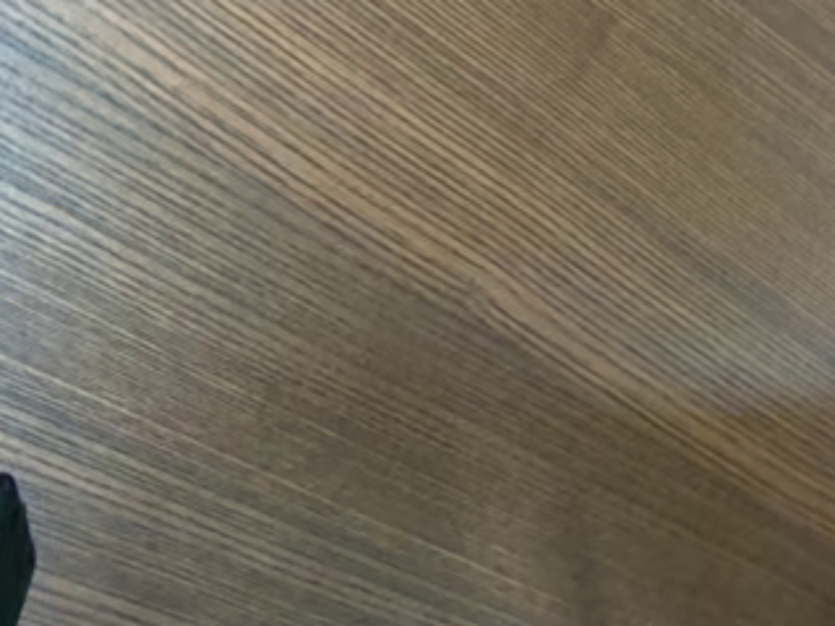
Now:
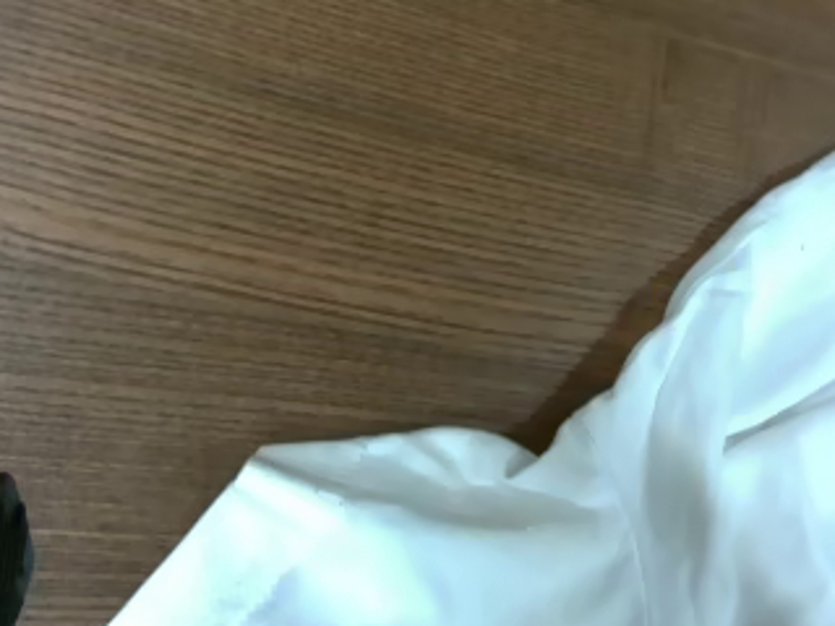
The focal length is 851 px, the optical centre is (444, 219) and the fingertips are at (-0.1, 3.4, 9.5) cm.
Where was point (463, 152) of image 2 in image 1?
[798, 343]
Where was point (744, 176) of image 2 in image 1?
out of view
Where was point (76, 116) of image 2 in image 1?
[556, 228]
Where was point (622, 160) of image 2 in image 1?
out of view
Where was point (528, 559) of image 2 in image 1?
out of view
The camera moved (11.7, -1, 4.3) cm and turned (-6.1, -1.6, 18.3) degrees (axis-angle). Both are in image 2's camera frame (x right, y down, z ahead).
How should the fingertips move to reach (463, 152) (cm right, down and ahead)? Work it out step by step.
Match in image 1: (798, 343)
Lens distortion: small
Corrected for the turn = (798, 343) rotated by (6.1, 1.6, -18.3) degrees = (832, 132)
Disparity in x = 832 - 463 = 369 px
Pixels from centre = 832 - 444 = 388 px
Depth = (focal length * move right - pixels from centre * move ahead) / disparity = (851 * 11.7 - 388 * 4.3) / 369 = (9956.7 - 1668.4) / 369 = 8288.3 / 369 = 22.5 cm
Right of the camera = (x - centre x) * depth / focal length = (463 - 444) * 22.5 / 851 = 0.5 cm
Down from the camera = (y - centre y) * depth / focal length = (152 - 219) * 22.5 / 851 = -1.8 cm
Offset = (right, down, depth) - fingertips = (0.5, -1.8, 22.5) - (-0.1, 3.4, 9.5) = (0.6, -5.2, 13.0) cm
Would the fingertips close on that exact spot? no
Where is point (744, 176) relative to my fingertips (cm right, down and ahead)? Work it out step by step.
Match in image 1: out of view, so can't triangulate
Estimated depth ≈ 25.3 cm
Right of the camera = (x - centre x) * depth / focal length = (744 - 444) * 25.3 / 851 = 8.9 cm
Down from the camera = (y - centre y) * depth / focal length = (176 - 219) * 25.3 / 851 = -1.3 cm
Offset = (right, down, depth) - fingertips = (8.9, -1.3, 25.3) - (-0.1, 3.4, 9.5) = (9.0, -4.7, 15.8) cm
Would the fingertips close on that exact spot? no
